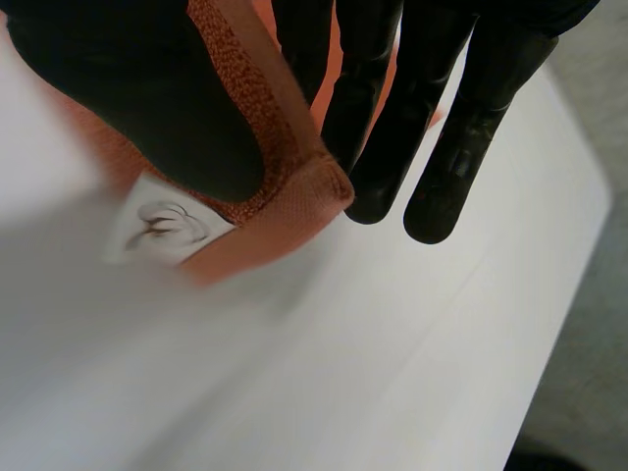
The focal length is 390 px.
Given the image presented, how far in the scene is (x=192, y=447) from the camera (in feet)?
0.579

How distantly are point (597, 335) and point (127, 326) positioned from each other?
88.3 cm

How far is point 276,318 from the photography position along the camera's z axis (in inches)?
8.52

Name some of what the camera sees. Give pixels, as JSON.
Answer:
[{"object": "white label", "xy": [162, 229]}]

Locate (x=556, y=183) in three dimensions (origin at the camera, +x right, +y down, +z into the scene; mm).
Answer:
(311, -61, 484)

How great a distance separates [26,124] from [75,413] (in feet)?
0.400

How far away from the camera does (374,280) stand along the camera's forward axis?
0.870 feet

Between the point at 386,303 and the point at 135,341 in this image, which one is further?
the point at 386,303

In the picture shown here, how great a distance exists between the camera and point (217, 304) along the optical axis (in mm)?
199

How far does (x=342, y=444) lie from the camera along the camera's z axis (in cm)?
22.2

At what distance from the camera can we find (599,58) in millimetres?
556

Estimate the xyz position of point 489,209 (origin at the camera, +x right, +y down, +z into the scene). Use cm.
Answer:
(17.3, -2.2, 37.3)

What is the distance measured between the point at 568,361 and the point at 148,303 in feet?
3.064

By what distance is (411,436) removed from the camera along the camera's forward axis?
0.831 feet

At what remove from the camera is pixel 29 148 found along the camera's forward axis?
0.162 meters

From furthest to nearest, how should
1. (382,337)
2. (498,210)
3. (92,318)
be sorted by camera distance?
(498,210), (382,337), (92,318)

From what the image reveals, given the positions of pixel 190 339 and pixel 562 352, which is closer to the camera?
pixel 190 339

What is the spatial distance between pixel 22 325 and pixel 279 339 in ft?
0.386
